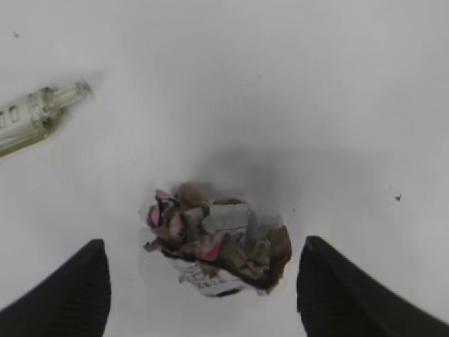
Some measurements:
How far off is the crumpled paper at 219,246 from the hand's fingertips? roughly 0.9 centimetres
